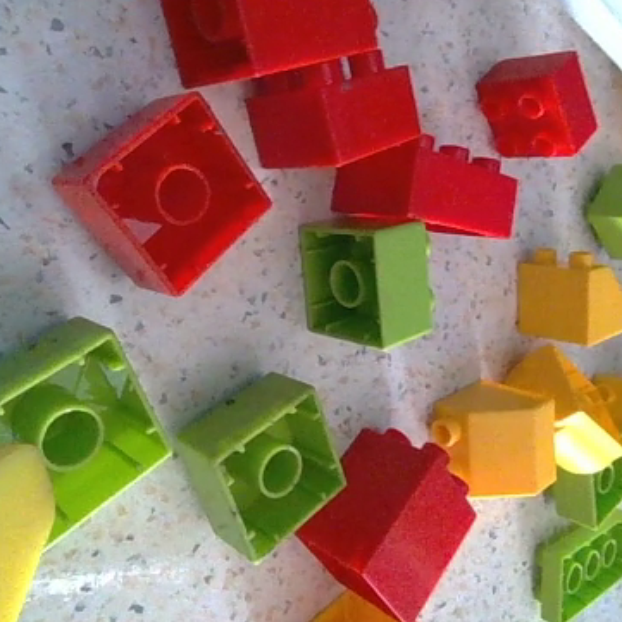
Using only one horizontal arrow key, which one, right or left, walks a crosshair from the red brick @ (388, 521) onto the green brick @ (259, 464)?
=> left
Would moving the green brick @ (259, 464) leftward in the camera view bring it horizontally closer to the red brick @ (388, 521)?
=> no
